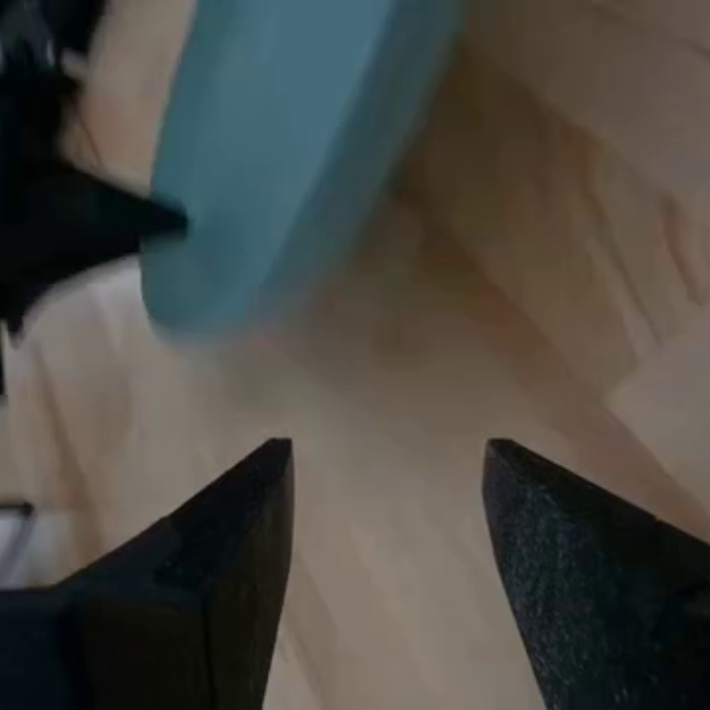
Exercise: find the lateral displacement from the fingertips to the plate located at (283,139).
3.3 cm left.

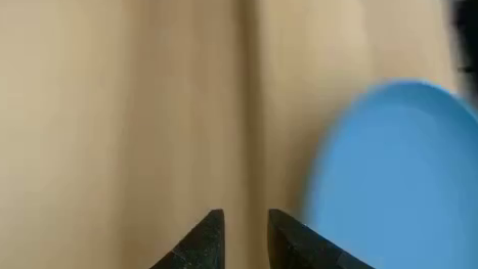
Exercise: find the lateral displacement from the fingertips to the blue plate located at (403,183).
10.5 cm right.

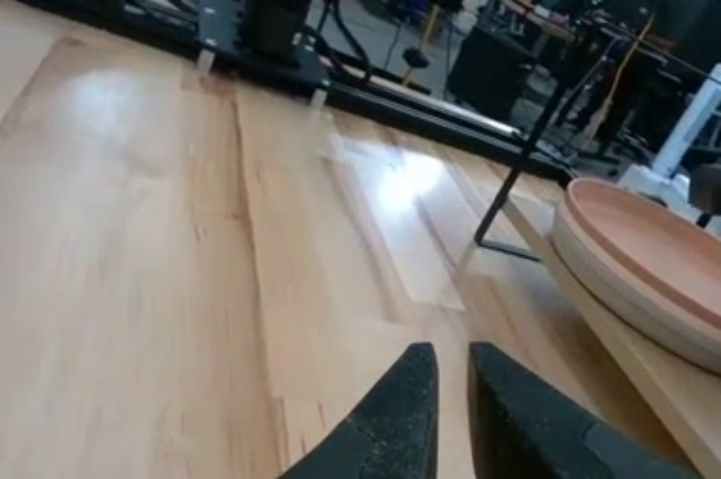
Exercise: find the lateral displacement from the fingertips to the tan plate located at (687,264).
20.1 cm right.

